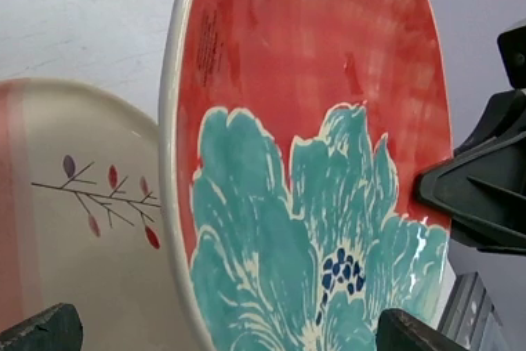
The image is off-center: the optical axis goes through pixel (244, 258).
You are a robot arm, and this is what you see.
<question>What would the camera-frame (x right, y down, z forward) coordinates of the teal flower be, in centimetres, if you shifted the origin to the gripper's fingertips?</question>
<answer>(2.7, -1.8, 5.4)</answer>
